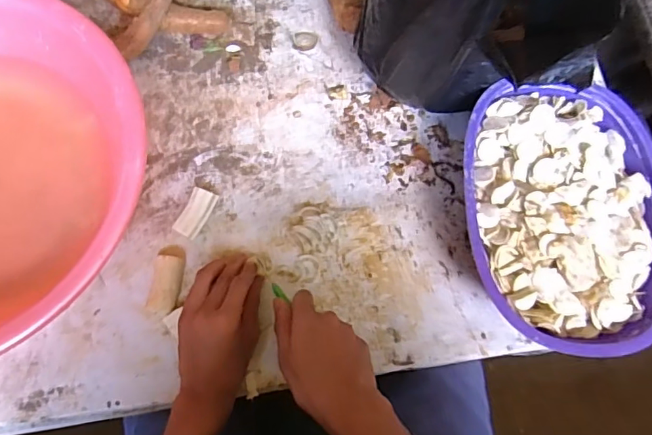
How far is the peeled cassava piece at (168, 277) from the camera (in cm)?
53.1
